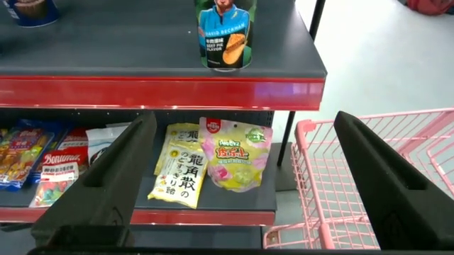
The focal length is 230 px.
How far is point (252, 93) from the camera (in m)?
0.276
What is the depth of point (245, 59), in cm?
26.6
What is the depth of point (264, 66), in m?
0.275
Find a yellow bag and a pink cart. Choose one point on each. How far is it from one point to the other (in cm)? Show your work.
Yellow bag: pixel (180, 170), depth ≈ 64.2 cm
Pink cart: pixel (325, 234), depth ≈ 34.7 cm
Gap across the image ≈ 27.7 cm
Depth gap = 64.2 − 34.7 = 29.5 cm
Distance = √(gap across the image² + depth gap²) = √(27.7² + 29.5²) = 40.5 cm
